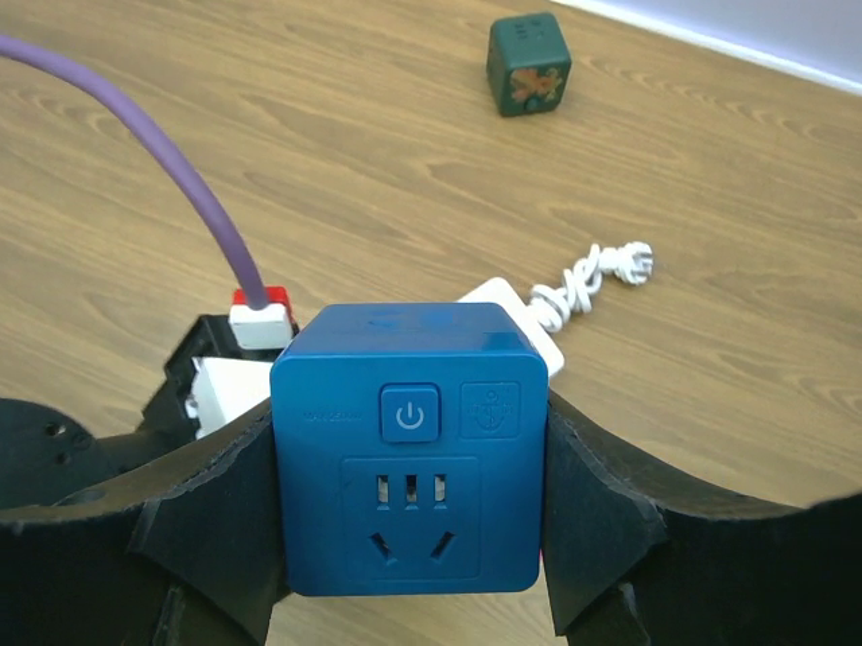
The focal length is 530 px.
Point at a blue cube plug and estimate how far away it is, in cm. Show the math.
Position in the image: (411, 404)
Edge pixels: (277, 451), (544, 447)
Span in pixels = sqrt((544 - 277)**2 + (451 - 447)**2) = 267 px
Real span ~ 5.7 cm
Depth = focal length * real span / span in pixels = 530 * 5.7 / 267 = 11.3 cm
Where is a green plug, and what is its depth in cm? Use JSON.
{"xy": [528, 66], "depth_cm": 41.7}
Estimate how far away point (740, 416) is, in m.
0.376
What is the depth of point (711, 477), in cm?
36.1
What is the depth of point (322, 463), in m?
0.114
